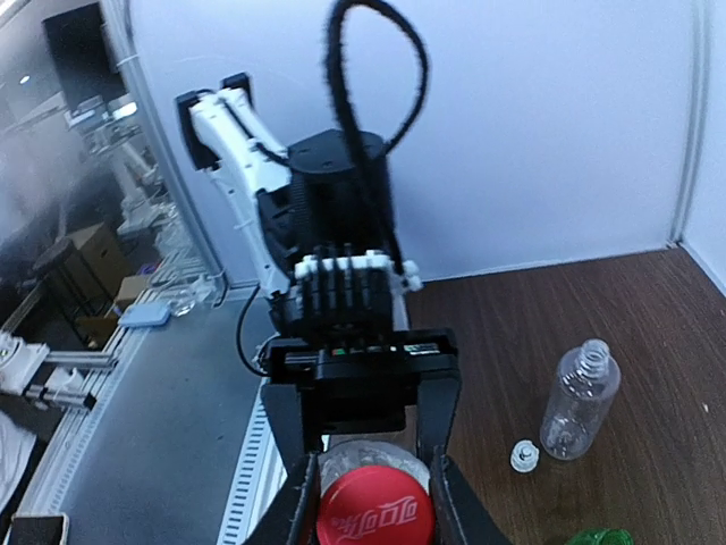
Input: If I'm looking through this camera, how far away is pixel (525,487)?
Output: 37.1 cm
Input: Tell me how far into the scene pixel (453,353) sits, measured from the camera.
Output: 18.5 cm
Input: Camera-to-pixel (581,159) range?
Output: 60.2 cm
